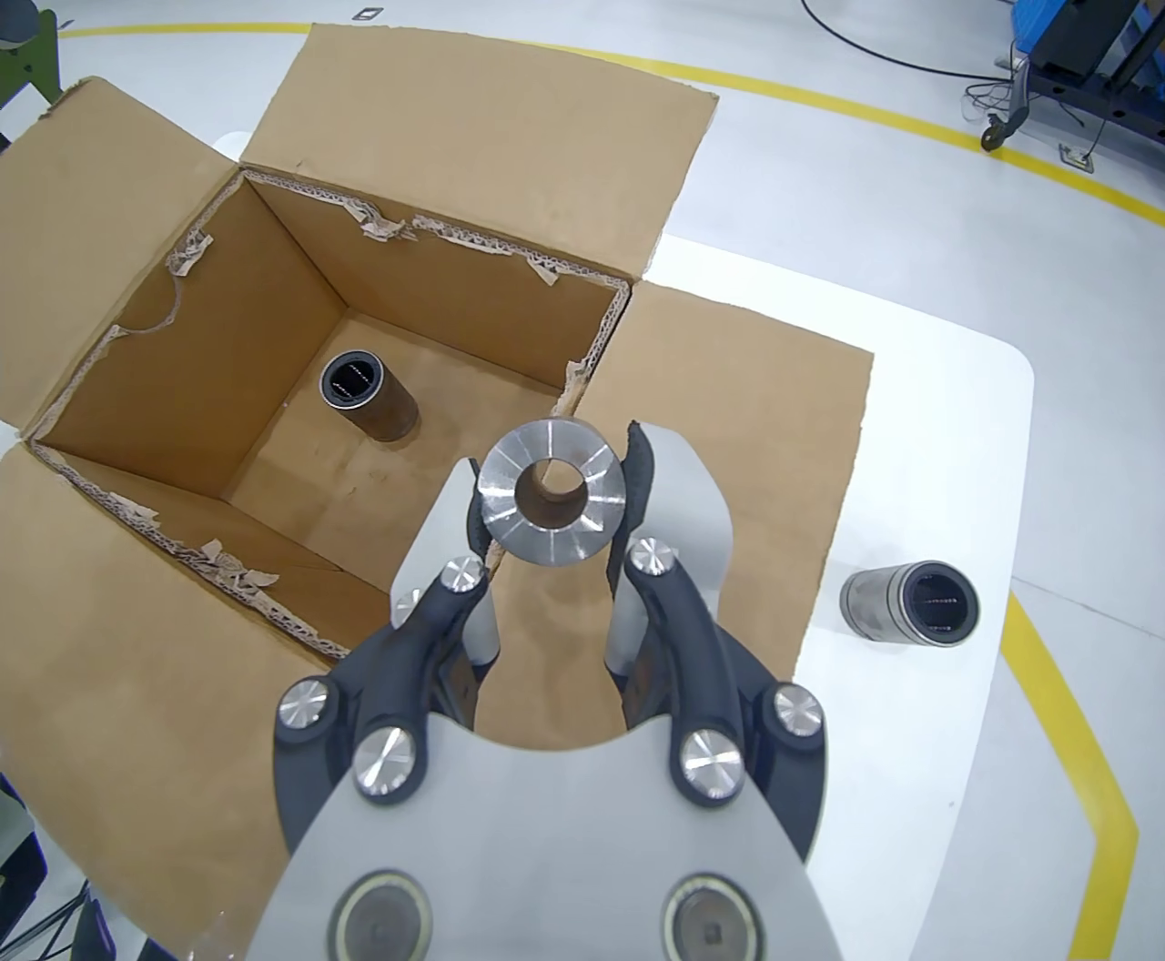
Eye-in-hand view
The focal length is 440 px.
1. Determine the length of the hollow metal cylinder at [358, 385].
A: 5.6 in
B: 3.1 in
B
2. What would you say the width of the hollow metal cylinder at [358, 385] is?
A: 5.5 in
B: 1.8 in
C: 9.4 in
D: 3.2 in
B
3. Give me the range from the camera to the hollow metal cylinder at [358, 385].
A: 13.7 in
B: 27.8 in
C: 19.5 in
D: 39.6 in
A
